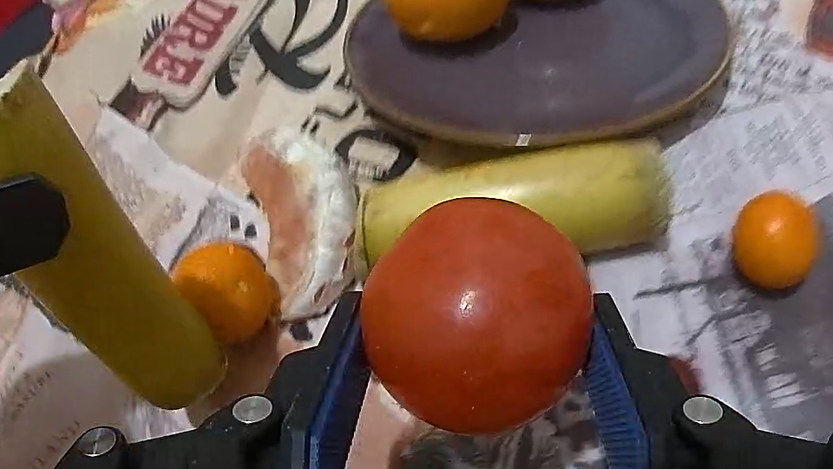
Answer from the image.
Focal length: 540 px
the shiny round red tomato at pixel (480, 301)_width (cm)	4.4
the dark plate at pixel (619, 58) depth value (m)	0.248
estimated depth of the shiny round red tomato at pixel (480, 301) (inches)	3.6
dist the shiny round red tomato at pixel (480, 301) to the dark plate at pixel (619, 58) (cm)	18.9
